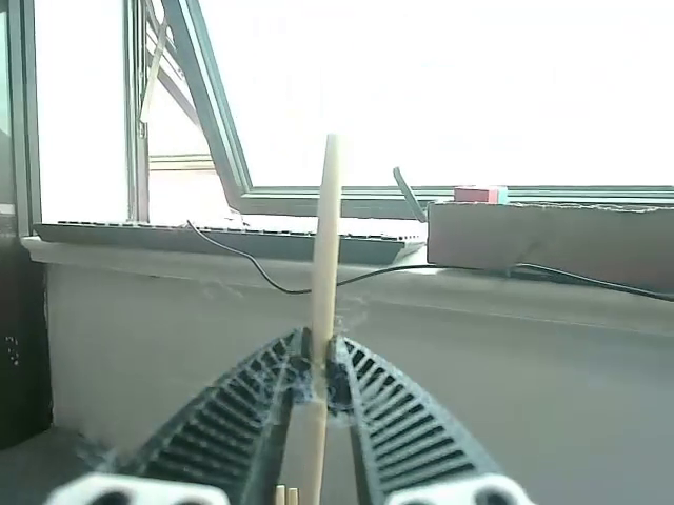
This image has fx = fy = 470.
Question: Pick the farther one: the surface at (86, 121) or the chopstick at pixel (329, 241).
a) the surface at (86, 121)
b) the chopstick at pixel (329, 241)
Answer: a)

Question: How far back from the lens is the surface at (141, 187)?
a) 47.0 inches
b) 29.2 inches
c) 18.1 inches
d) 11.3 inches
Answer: b)

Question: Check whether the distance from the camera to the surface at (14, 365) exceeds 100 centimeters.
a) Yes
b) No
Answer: b)

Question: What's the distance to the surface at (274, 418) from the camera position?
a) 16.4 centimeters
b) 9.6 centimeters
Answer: b)

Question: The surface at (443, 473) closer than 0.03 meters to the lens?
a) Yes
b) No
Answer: b)

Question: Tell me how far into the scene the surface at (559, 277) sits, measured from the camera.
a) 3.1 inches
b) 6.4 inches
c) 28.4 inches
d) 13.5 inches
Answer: d)

